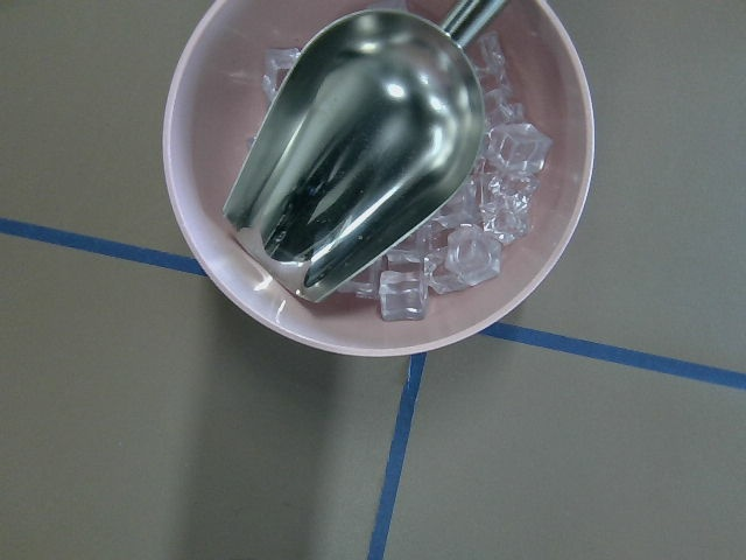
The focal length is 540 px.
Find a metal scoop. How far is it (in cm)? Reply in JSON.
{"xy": [368, 139], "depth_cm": 26.2}
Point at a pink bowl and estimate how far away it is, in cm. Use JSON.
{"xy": [216, 102], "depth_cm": 28.7}
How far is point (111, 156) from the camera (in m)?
0.357
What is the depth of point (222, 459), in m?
0.355
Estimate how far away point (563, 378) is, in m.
0.345
